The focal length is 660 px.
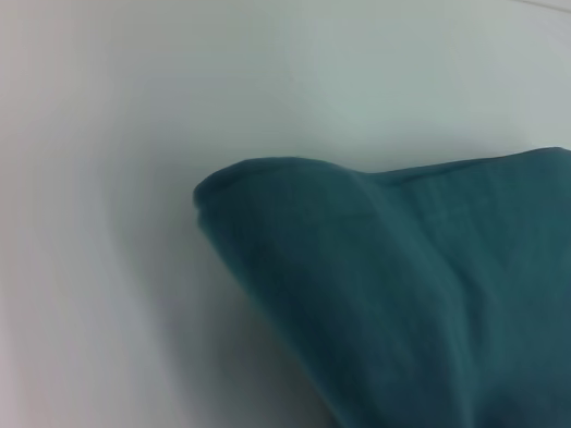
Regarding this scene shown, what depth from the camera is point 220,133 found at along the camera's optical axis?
27.8 cm

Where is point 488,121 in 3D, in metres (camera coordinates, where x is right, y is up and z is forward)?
(0.119, 0.054, 0.389)

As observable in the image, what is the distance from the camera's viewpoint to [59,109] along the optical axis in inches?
9.53

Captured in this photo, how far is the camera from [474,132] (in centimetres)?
37.7

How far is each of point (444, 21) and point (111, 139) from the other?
0.793 ft

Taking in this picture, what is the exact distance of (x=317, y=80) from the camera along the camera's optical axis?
0.323 meters

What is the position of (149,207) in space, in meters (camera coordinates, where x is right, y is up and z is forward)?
(-0.050, 0.002, 0.246)

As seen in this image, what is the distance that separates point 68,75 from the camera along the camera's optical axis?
0.819ft

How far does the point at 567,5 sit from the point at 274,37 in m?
0.299

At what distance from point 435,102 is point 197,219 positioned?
178 millimetres

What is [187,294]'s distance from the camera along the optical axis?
0.240 meters

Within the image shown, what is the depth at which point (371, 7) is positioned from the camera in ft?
1.214

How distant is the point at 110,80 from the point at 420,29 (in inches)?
7.94

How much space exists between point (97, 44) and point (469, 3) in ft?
0.864

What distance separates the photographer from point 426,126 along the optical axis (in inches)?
13.98

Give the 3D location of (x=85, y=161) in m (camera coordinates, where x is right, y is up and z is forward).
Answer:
(-0.072, 0.019, 0.239)

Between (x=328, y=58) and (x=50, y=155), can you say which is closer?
(x=50, y=155)

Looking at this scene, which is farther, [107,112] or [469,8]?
[469,8]

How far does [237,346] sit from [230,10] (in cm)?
15.9

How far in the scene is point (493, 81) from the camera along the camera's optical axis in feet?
1.340

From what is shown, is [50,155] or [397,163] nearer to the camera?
[50,155]
